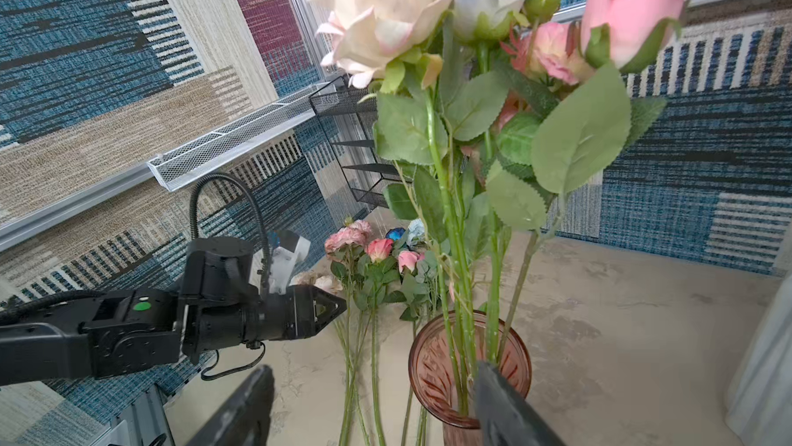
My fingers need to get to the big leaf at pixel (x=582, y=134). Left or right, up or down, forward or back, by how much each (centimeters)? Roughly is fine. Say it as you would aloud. twelve centimetres to the right, five centimetres up and eleven centimetres forward
